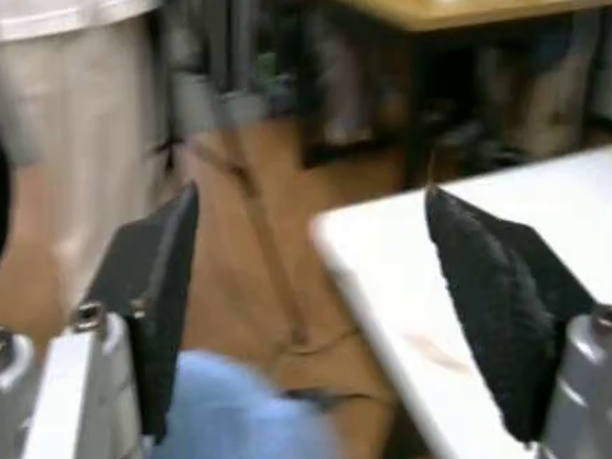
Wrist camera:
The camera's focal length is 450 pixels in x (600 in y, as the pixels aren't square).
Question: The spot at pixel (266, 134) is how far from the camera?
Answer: 8.6 ft.

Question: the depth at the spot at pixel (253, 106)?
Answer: 9.5 ft.

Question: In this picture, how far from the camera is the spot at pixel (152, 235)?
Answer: 0.4 ft.

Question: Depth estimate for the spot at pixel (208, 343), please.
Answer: 4.9 ft.

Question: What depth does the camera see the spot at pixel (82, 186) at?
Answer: 2.9 ft.

